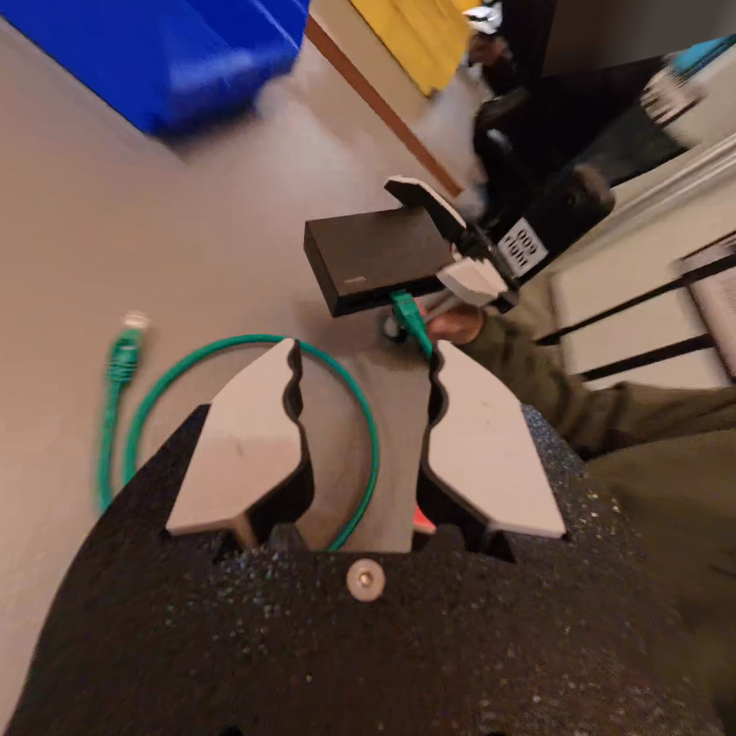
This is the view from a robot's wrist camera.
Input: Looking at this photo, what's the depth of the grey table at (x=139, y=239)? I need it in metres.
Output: 0.204 m
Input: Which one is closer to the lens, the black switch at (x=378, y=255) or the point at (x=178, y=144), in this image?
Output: the black switch at (x=378, y=255)
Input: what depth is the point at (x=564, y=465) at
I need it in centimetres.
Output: 7.2 cm
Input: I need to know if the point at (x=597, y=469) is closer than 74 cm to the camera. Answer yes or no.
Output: yes
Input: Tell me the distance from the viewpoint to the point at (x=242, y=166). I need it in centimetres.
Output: 28.4 cm
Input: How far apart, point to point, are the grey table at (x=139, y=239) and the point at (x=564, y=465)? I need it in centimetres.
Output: 26.1 cm
